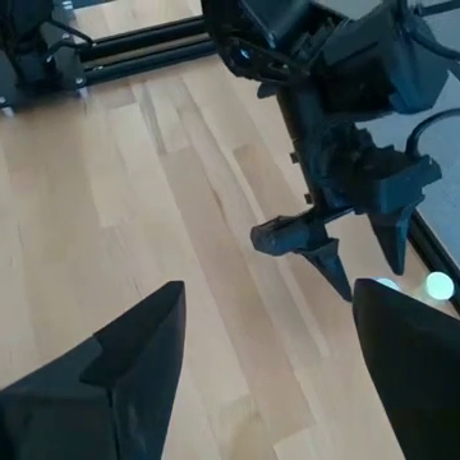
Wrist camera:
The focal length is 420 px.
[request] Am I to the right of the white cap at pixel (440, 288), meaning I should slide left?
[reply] Nope.
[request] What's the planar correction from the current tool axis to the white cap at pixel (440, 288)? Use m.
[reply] 0.188 m to the right, then 0.141 m down.
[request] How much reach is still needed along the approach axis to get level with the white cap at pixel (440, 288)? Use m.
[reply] 0.256 m.
